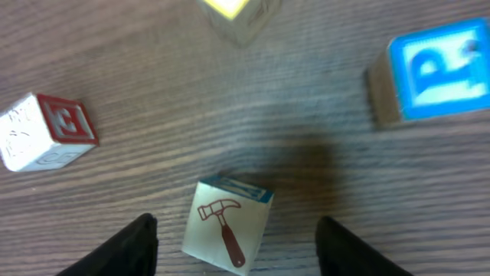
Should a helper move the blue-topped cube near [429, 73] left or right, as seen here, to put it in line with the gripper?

left

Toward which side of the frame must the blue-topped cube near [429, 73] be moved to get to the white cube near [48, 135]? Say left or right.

left

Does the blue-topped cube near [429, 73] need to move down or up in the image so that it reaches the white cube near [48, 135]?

down

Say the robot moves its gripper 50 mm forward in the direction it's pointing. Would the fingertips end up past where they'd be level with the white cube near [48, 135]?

yes

